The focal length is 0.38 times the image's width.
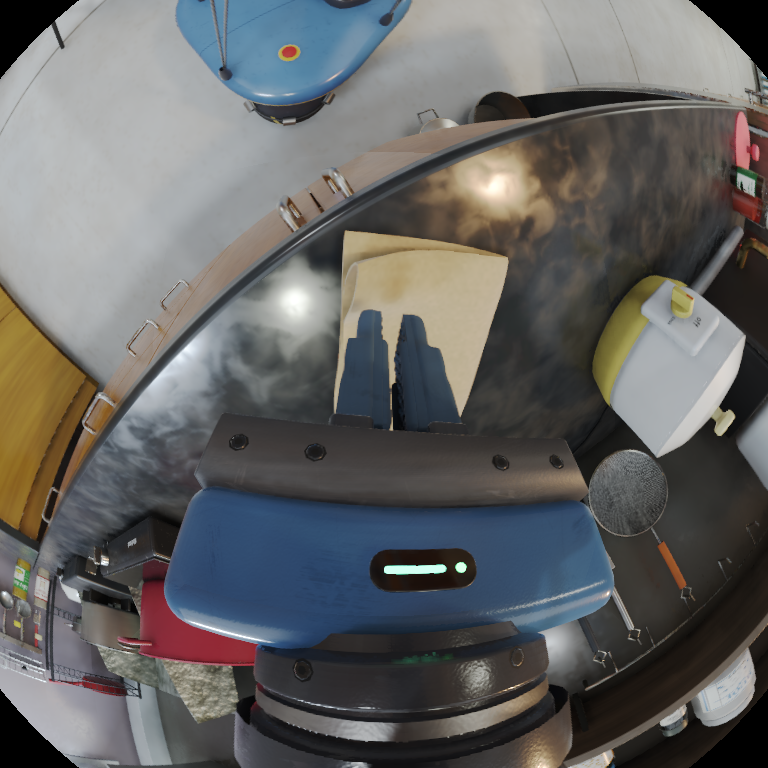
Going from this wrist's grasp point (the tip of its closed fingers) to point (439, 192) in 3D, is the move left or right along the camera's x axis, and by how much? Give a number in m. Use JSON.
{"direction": "right", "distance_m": 0.031}

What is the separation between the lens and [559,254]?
0.199m

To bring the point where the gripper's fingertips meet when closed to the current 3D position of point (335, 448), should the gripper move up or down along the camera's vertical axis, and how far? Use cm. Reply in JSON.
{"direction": "down", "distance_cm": 3.9}

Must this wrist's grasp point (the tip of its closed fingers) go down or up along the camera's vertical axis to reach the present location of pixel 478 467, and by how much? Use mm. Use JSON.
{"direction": "down", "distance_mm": 44}

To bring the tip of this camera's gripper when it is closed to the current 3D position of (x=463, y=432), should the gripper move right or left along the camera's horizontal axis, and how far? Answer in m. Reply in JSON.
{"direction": "right", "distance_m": 0.021}

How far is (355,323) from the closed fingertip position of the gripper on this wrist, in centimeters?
4.3

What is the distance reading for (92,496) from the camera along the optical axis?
0.764 feet

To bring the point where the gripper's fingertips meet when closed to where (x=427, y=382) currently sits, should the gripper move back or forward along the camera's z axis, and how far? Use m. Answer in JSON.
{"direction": "back", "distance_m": 0.051}

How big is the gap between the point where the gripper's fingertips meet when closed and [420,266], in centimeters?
5.1

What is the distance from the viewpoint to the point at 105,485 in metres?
0.228

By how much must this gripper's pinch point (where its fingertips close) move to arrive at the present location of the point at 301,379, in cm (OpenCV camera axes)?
(-6.4, 2.2, 6.4)

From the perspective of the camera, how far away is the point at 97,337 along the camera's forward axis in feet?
2.633

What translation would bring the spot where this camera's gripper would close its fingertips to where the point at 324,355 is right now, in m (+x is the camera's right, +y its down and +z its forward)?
(-0.045, 0.005, 0.056)

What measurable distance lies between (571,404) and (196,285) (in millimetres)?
713

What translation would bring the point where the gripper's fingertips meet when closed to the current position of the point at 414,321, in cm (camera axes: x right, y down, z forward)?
(1.2, -0.4, -1.5)

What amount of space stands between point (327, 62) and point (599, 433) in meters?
0.999

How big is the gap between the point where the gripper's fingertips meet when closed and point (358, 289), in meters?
0.030

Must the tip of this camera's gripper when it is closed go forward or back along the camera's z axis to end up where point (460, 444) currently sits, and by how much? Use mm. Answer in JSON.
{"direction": "back", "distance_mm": 83}

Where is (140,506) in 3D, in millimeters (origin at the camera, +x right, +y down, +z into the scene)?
(-315, 158, 267)

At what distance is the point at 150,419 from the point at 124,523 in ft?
0.902
